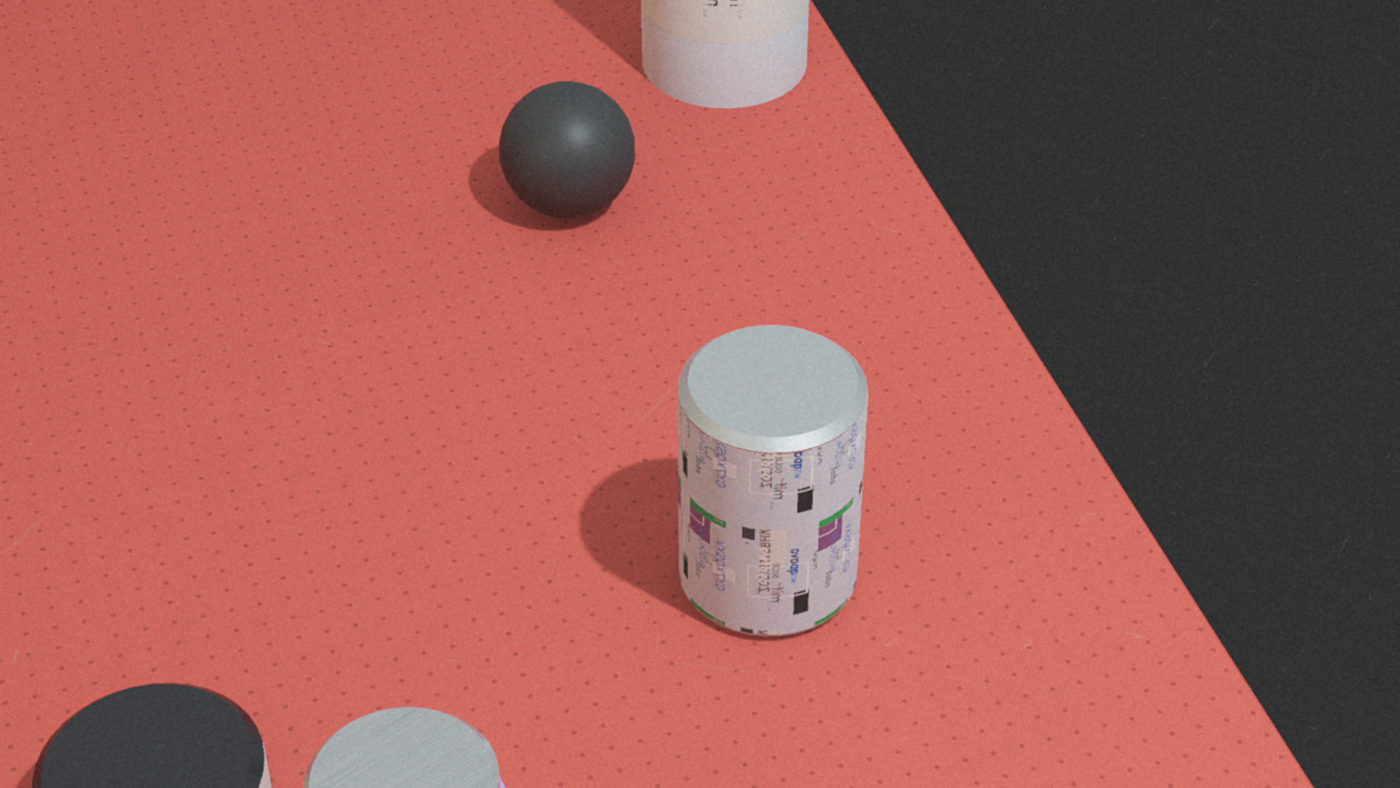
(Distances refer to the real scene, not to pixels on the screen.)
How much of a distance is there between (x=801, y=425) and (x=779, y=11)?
380mm

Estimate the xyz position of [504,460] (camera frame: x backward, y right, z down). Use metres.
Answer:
(-1.072, -0.086, 0.029)

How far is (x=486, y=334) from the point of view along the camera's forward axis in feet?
3.73

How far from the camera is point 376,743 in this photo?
0.76m

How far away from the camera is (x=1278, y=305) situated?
263.3cm

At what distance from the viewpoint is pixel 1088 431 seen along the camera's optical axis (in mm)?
2483

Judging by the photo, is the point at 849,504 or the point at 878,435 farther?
the point at 878,435

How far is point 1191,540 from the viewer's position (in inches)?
93.16

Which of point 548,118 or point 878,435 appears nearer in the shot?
point 878,435

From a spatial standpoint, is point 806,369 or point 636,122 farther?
point 636,122

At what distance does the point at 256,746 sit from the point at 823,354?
0.865 ft

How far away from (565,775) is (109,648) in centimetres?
19.9

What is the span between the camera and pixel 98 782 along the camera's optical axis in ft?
2.93

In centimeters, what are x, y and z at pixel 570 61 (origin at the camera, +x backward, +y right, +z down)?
(-130.4, -6.9, -17.8)

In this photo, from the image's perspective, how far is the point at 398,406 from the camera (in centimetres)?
109.8

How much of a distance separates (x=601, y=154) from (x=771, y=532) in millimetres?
280

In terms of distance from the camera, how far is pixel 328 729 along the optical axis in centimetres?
95.7
